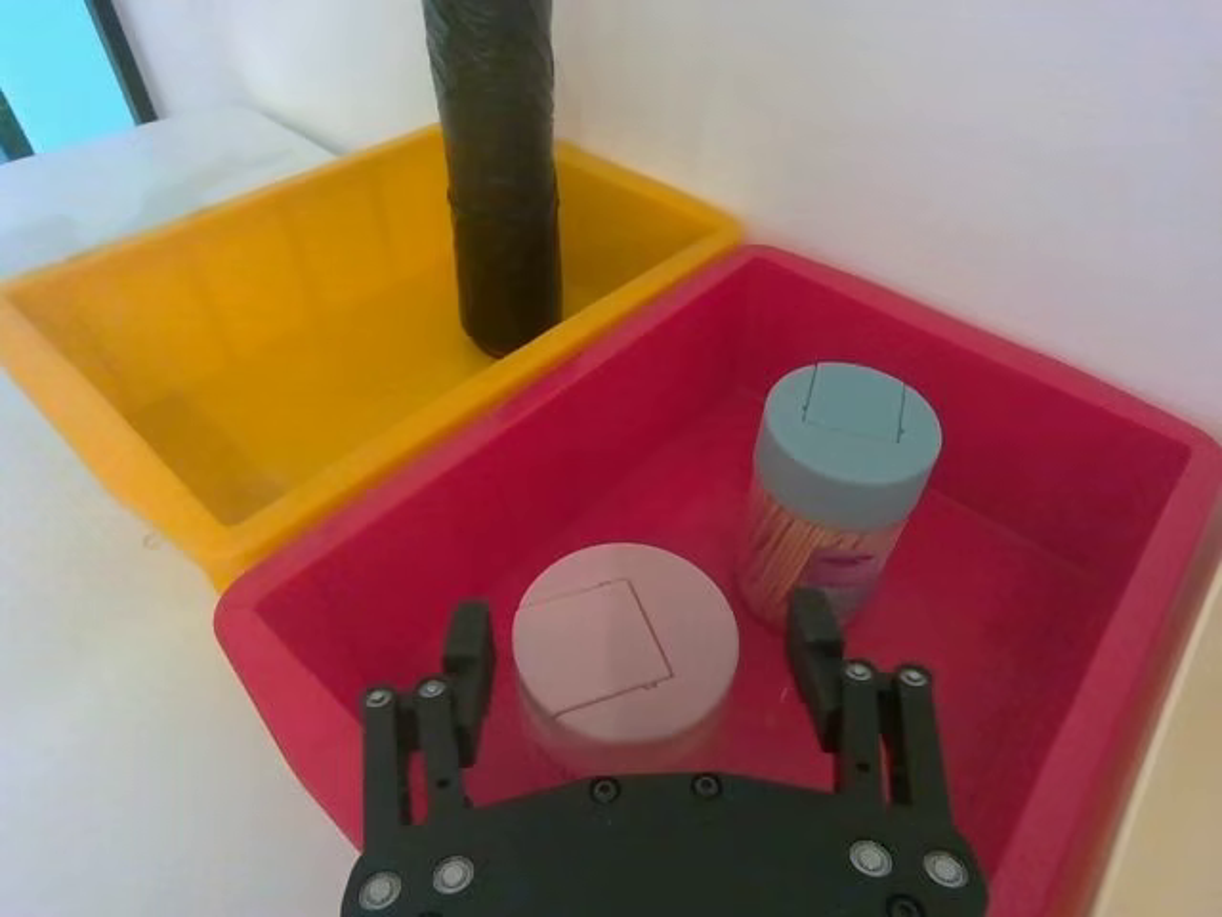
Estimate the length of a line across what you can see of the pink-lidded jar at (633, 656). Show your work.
Actual size ~ 4.6 cm
Edges: (517, 662), (736, 652)
Size in the image = sqrt((736 - 517)**2 + (662 - 652)**2) = 219 px
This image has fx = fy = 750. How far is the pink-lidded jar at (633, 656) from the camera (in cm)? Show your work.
Depth = focal length * actual size / size in the image = 750 * 4.6 / 219 = 15.8 cm
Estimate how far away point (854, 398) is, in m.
0.21
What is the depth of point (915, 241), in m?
0.27
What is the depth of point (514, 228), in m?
0.29
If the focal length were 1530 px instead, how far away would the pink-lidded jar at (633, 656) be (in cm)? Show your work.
Depth = focal length * actual size / size in the image = 1530 * 4.6 / 219 = 32.1 cm
